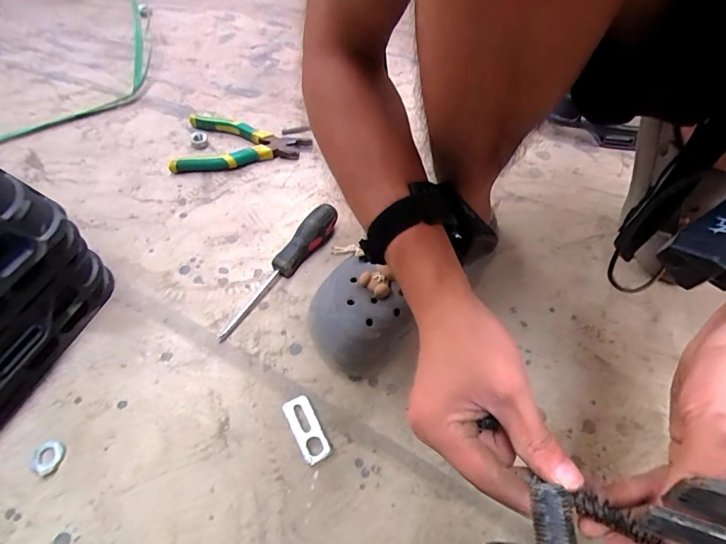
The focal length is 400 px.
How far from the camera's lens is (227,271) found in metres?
0.458

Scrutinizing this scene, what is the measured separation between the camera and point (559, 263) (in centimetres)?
49.3

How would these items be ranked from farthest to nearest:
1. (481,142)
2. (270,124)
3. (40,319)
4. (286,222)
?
1. (270,124)
2. (286,222)
3. (40,319)
4. (481,142)

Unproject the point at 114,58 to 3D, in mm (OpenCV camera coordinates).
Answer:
(-421, -362, 683)

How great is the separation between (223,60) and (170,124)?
8.36 inches

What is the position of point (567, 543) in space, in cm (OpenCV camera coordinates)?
(6.9, 9.2, 13.6)

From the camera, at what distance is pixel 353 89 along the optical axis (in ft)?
0.958

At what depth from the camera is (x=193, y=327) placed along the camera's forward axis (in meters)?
0.413

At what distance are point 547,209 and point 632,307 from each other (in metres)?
0.162

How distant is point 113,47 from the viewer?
717 millimetres

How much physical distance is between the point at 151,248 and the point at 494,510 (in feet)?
1.445

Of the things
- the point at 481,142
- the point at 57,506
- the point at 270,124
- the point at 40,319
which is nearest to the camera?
the point at 481,142

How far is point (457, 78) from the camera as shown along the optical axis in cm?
22.3

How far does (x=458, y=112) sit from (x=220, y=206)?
364 mm

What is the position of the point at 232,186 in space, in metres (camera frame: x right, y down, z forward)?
(-0.175, -0.115, 0.541)

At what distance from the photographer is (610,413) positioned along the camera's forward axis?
38.6 cm

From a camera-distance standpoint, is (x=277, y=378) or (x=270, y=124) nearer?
(x=277, y=378)

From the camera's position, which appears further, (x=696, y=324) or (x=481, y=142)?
(x=696, y=324)

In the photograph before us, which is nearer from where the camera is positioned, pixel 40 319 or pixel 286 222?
pixel 40 319

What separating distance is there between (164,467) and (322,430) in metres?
0.135

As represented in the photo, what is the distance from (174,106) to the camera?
62.9 centimetres

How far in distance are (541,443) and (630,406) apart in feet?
0.801

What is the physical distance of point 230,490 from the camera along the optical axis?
333 millimetres
